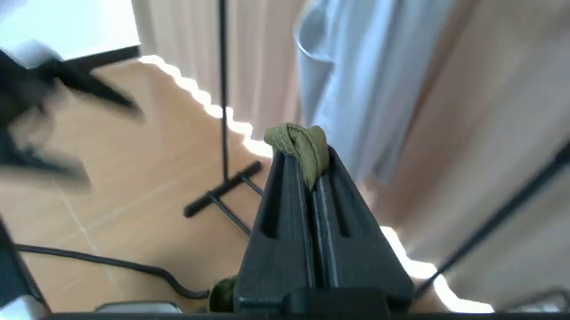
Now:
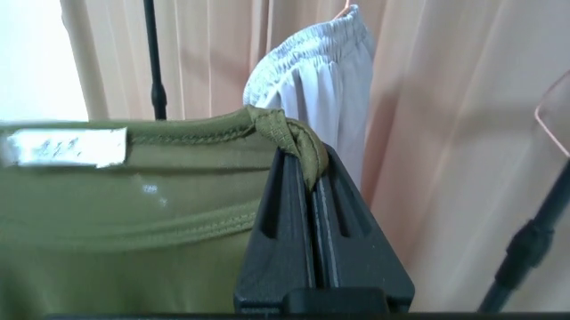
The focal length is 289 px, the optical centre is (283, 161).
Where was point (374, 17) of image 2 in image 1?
out of view
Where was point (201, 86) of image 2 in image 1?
out of view
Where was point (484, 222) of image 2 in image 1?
[543, 130]
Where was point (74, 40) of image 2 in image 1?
out of view
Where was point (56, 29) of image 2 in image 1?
out of view
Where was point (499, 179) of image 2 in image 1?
out of view
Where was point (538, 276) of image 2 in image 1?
out of view
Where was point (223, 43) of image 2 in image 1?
out of view
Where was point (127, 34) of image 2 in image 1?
out of view
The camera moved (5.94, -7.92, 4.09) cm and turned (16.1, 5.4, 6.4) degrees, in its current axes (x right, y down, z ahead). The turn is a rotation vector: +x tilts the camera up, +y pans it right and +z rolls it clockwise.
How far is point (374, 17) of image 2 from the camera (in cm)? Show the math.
Match in image 1: out of view, so can't triangulate
Depth ≈ 54.7 cm
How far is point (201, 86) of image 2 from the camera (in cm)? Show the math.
Match in image 1: out of view, so can't triangulate
Depth ≈ 85.1 cm
